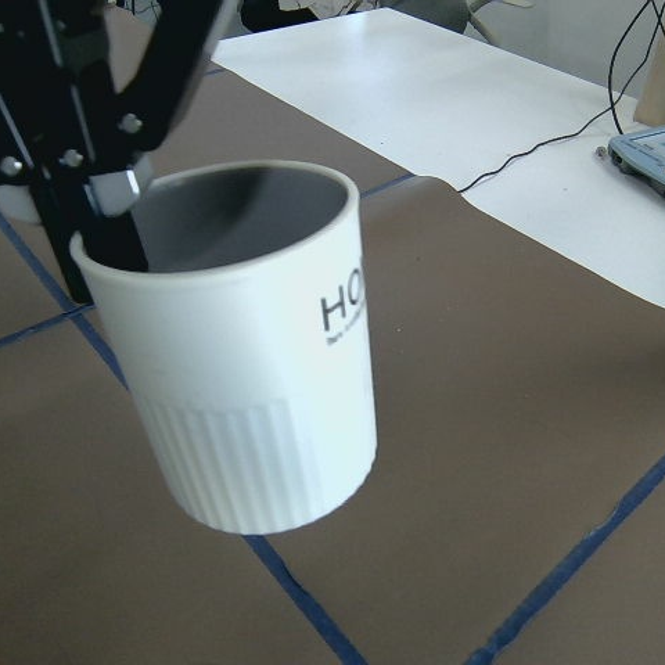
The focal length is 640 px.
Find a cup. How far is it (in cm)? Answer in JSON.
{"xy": [238, 338], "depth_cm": 17.8}
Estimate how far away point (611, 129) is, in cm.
110.3
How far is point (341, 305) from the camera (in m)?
0.19
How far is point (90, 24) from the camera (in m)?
0.17
